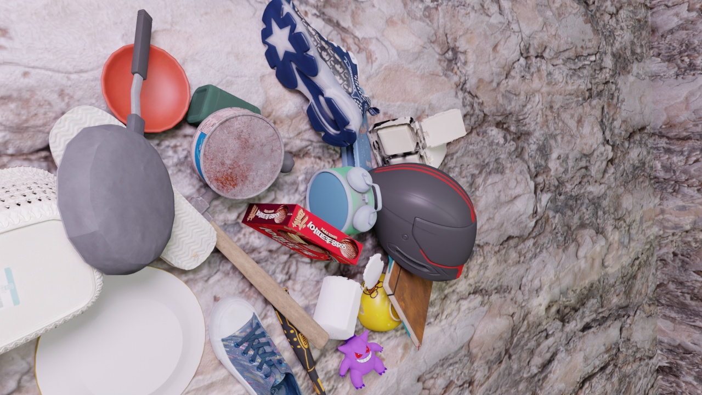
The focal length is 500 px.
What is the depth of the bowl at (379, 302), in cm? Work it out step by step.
Edges: (363, 284), (380, 332)
True size across the view ~ 10.1 cm
Apparent size = sqrt((380 - 363)**2 + (332 - 284)**2) = 51 px
Depth = focal length * true size / apparent size = 500 * 10.1 / 51 = 99.0 cm
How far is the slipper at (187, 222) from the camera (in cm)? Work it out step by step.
Edges: (59, 118), (211, 253)
True size across the view ~ 28.0 cm
Apparent size = sqrt((211 - 59)**2 + (253 - 118)**2) = 203 px
Depth = focal length * true size / apparent size = 500 * 28.0 / 203 = 69.0 cm
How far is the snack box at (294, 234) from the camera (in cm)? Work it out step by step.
Edges: (249, 203), (357, 262)
True size across the view ~ 20.2 cm
Apparent size = sqrt((357 - 249)**2 + (262 - 203)**2) = 123 px
Depth = focal length * true size / apparent size = 500 * 20.2 / 123 = 82.1 cm
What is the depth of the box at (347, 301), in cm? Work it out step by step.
Edges: (375, 253), (336, 339)
True size across the view ~ 17.3 cm
Apparent size = sqrt((375 - 336)**2 + (339 - 253)**2) = 94 px
Depth = focal length * true size / apparent size = 500 * 17.3 / 94 = 92.0 cm
